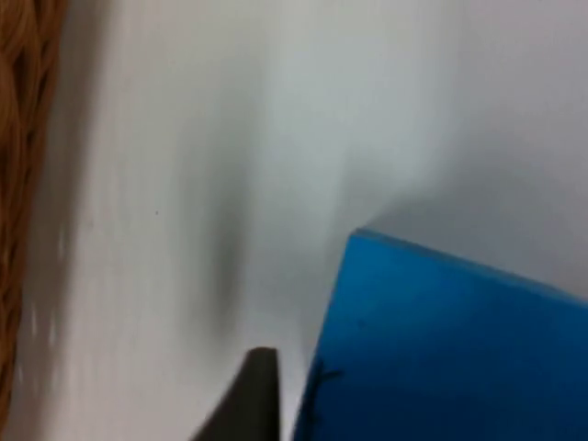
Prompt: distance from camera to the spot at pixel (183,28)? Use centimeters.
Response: 16 cm.

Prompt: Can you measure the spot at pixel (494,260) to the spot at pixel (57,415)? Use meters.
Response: 0.13 m.

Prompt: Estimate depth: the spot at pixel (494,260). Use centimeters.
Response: 14 cm.

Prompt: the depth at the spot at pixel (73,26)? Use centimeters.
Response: 16 cm.

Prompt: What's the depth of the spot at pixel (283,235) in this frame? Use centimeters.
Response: 15 cm.

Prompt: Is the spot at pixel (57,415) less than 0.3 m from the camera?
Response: Yep.

